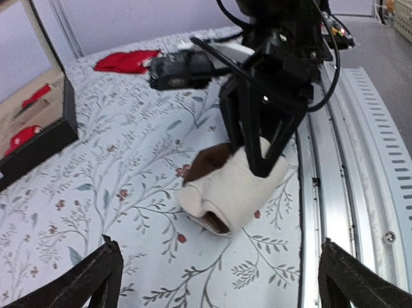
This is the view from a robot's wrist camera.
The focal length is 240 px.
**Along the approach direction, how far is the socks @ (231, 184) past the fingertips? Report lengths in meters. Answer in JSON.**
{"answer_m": 0.081}

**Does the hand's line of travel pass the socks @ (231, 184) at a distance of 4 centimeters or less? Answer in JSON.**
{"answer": true}

